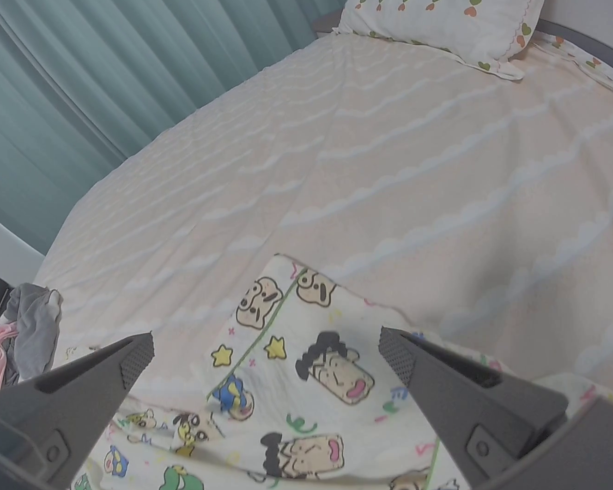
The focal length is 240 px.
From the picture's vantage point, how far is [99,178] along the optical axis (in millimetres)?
1169

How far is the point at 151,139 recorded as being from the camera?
1.117 meters

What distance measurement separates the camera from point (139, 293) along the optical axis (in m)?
0.303

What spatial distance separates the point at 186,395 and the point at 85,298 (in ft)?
1.290

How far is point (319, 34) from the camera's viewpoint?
0.977m

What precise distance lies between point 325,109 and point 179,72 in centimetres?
105.0

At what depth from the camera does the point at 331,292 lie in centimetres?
20.4

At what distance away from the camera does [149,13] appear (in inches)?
25.02

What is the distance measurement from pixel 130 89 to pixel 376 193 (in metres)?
1.384

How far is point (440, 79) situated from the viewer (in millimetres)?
316

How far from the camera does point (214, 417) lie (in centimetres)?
15.1

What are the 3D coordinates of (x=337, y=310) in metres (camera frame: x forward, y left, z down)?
(0.193, -0.025, 0.052)

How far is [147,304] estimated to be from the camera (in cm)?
28.3

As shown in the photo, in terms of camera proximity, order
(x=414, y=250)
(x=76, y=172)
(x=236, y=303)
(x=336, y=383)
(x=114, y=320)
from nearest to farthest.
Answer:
(x=336, y=383)
(x=414, y=250)
(x=236, y=303)
(x=114, y=320)
(x=76, y=172)

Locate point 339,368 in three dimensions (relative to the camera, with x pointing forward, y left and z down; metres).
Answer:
(0.167, -0.026, 0.089)

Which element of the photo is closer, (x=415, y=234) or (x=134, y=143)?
(x=415, y=234)

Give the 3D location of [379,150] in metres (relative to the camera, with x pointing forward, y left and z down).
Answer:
(0.282, -0.094, -0.113)

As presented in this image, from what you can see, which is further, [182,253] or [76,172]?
[76,172]

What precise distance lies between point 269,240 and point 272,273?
0.045 meters

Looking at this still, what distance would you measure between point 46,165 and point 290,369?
1.959 metres

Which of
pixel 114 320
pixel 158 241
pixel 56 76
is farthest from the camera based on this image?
pixel 56 76

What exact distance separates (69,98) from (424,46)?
163.3 cm

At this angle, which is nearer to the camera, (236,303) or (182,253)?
(236,303)
